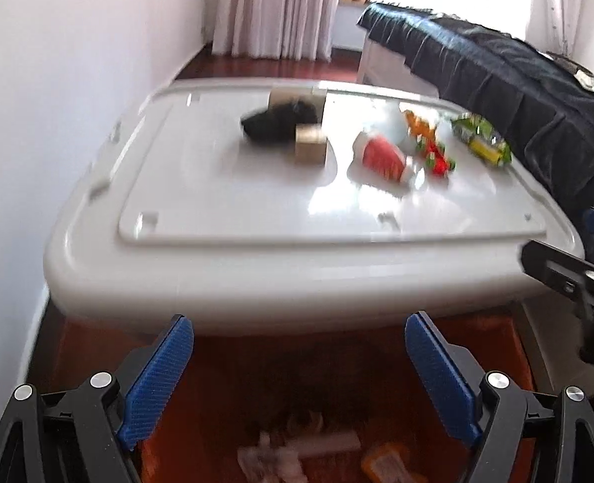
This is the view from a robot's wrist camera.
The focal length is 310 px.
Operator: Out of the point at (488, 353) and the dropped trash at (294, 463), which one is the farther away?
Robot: the dropped trash
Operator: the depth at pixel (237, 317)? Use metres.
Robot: about 0.209 m
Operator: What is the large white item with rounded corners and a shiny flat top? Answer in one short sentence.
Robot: It is a white plastic table.
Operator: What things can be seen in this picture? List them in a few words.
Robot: table, small items, gripper fingers, bed, curtains, wall
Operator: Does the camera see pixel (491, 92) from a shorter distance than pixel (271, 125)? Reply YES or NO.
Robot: NO
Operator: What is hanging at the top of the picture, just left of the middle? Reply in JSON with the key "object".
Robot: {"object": "curtain"}
